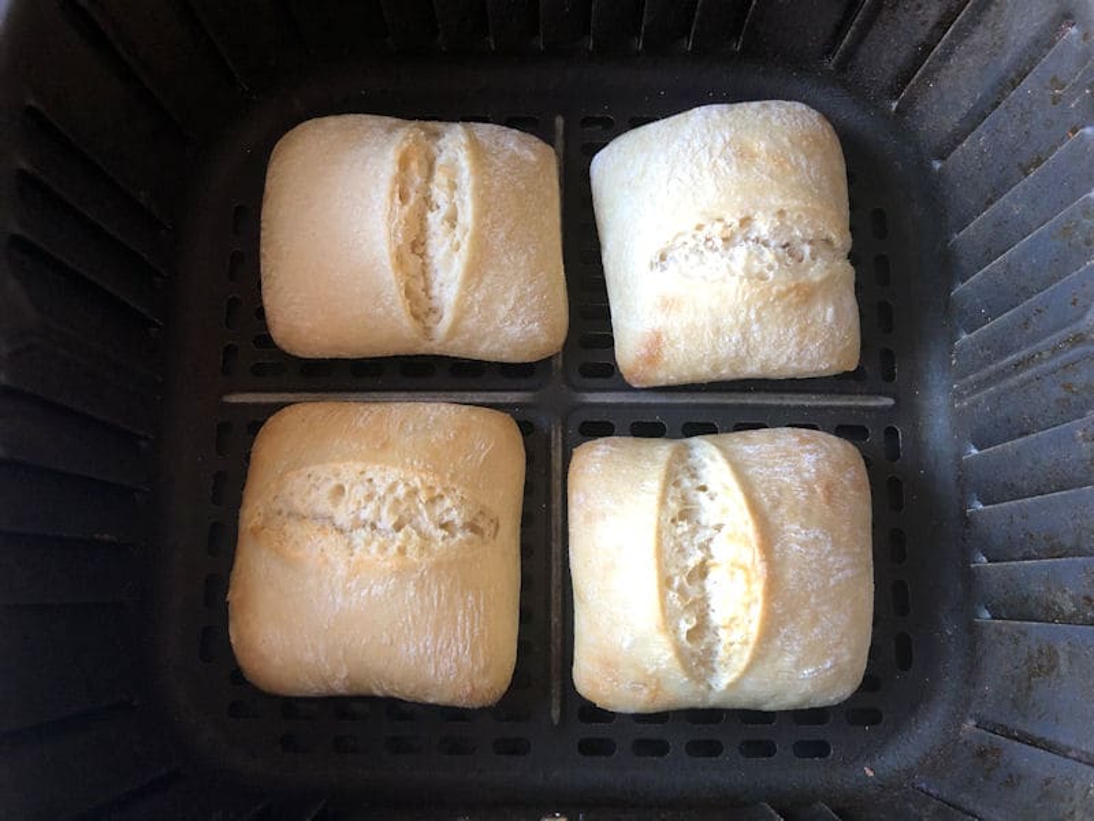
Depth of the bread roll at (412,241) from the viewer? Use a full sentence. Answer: From the lens, the bread roll at (412,241) is about 40.1 cm away.
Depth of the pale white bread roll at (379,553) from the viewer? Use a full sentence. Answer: From the lens, the pale white bread roll at (379,553) is about 38.5 cm away.
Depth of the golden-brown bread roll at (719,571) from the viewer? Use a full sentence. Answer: From the lens, the golden-brown bread roll at (719,571) is about 38.4 cm away.
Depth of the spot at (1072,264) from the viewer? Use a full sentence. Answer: From the lens, the spot at (1072,264) is about 38.7 cm away.
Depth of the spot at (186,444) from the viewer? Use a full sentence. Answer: From the lens, the spot at (186,444) is about 42.2 cm away.
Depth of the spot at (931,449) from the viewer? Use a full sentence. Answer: From the lens, the spot at (931,449) is about 42.3 cm away.
